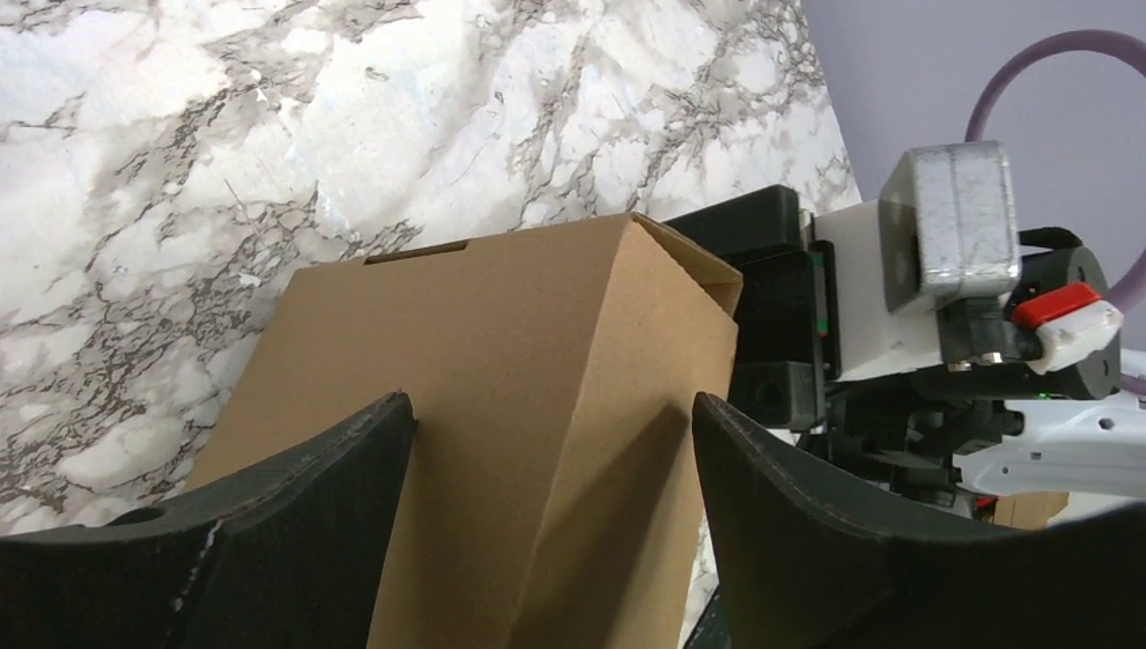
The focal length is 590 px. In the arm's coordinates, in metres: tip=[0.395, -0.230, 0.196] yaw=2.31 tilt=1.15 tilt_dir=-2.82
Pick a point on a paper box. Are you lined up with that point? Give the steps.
Paper box: at (550, 331)
Going straight down, the gripper lands at: (550, 405)
Error right in the image ≈ -0.009 m
Error up in the image ≈ 0.017 m
Image right, in the arm's axes = (cos(yaw), sin(yaw)) = (cos(2.31), sin(2.31)) = (-0.674, 0.739)
Image up, in the arm's axes = (-sin(yaw), cos(yaw)) = (-0.739, -0.674)
Move = error right × image right + error up × image up = -0.009 × (-0.674, 0.739) + 0.017 × (-0.739, -0.674) = (-0.006, -0.018) m
New position = tip + move = (0.395, -0.230) + (-0.006, -0.018) = (0.389, -0.248) m
Distance to move = √((-0.006)² + (-0.018)²) = 0.019 m
Lined up (within 0.02 m)? 0.019 < 0.02, so yes
